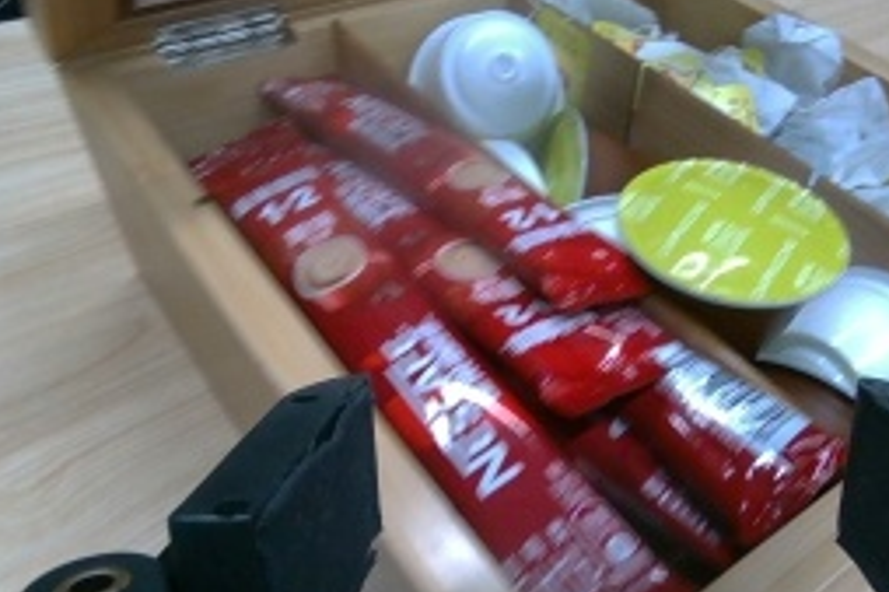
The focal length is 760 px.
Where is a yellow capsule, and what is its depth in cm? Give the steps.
Location: (733, 229)
Edges: (617, 206), (848, 263)
Size in the image = √((848 − 617)² + (263 − 206)²) = 238 px
Physical size ≈ 5.2 cm
Distance from the camera = focal length × physical size / size in the image = 760 × 5.2 / 238 = 16.6 cm
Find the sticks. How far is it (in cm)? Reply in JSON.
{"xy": [498, 369], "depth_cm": 14.9}
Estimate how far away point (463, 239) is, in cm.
17.1
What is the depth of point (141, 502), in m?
0.21
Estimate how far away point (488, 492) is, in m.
0.13
